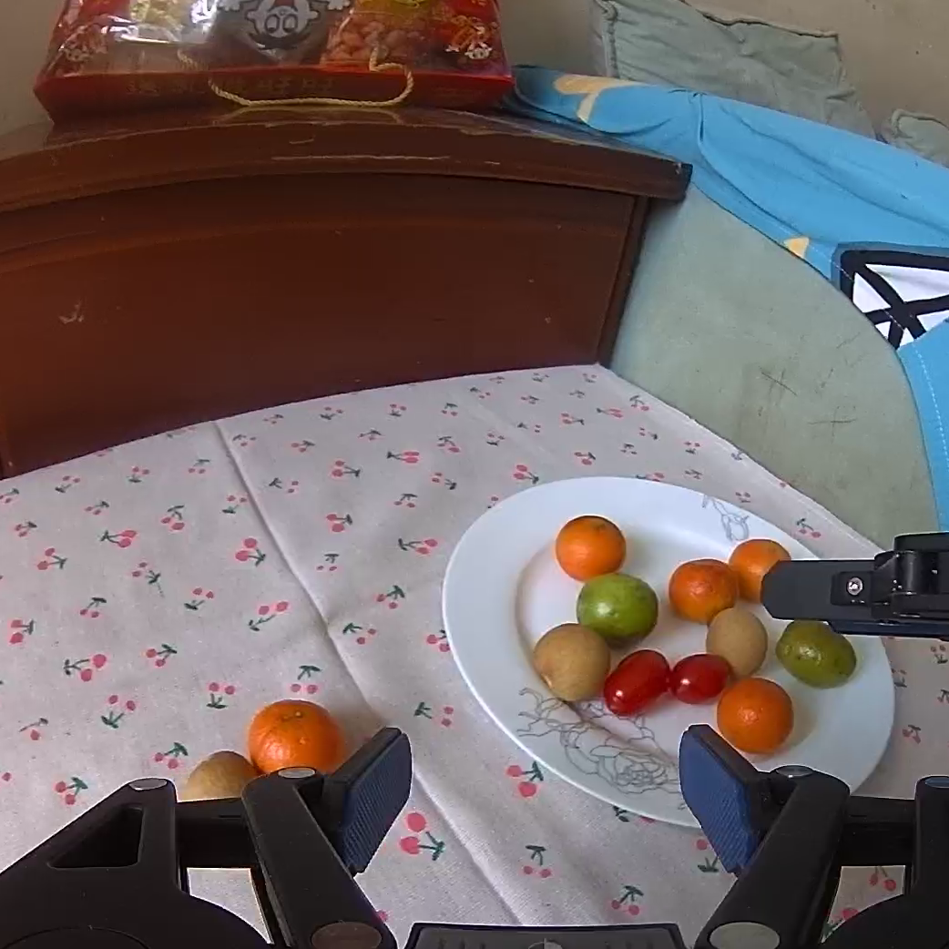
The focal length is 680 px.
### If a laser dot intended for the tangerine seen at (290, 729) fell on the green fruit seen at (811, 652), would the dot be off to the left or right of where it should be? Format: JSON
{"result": "right"}

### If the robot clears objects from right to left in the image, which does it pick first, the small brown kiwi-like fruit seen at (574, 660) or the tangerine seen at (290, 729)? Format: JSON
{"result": "the small brown kiwi-like fruit"}

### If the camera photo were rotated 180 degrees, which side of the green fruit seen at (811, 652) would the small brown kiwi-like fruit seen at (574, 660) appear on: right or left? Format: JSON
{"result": "right"}

